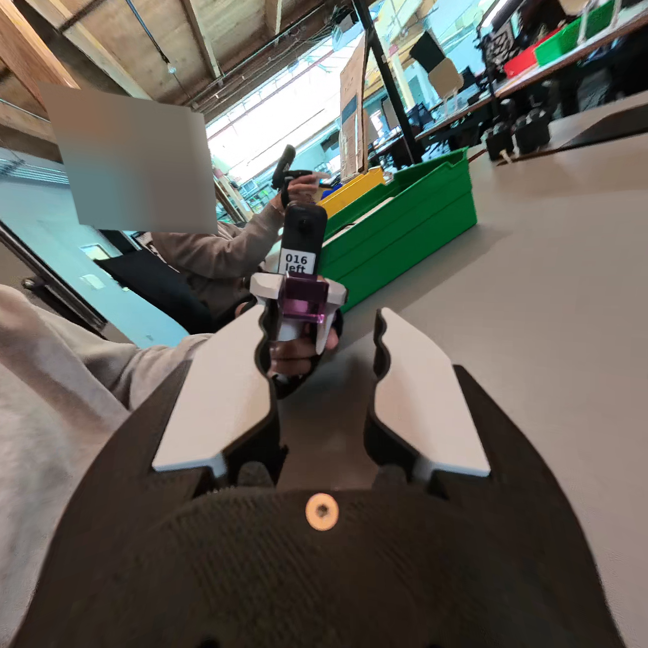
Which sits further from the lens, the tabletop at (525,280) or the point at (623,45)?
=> The point at (623,45) is the more distant one.
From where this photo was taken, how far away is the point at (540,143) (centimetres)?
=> Estimated at 50.2cm.
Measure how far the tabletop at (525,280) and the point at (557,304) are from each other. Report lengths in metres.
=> About 0.048m, straight-line.
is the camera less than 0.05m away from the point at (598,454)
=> no
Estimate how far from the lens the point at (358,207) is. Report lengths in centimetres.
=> Approximately 54.1cm.
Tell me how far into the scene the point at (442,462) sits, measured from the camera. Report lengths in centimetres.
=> It's roughly 6.3cm from the lens.
